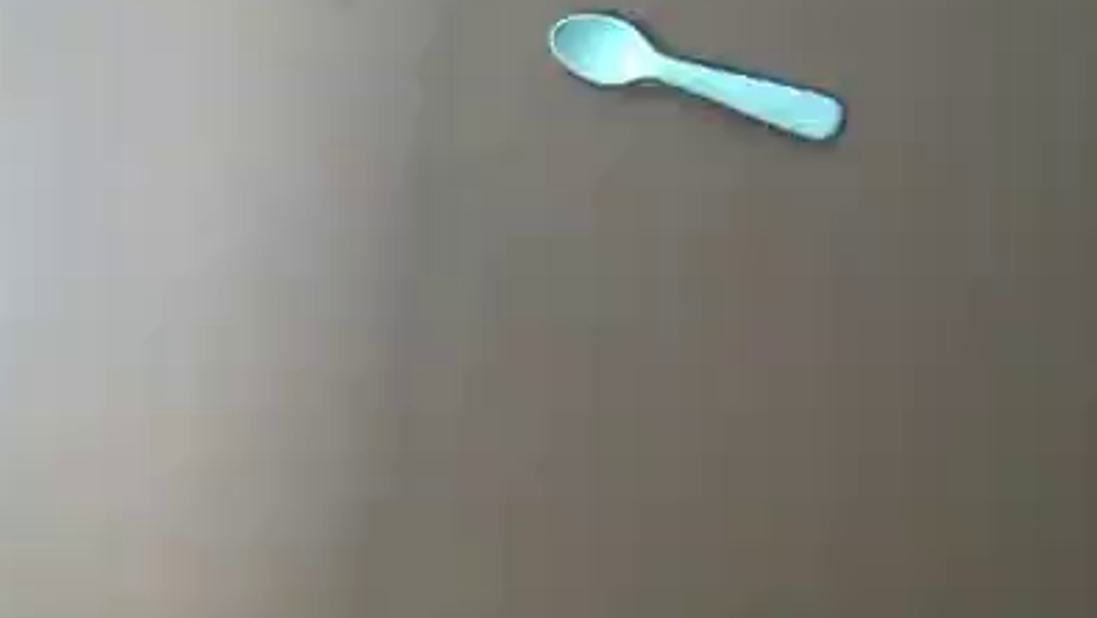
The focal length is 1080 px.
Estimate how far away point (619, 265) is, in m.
0.582
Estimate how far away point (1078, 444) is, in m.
0.603
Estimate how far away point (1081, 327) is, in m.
0.588
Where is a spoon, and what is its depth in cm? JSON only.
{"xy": [597, 45], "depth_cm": 55.5}
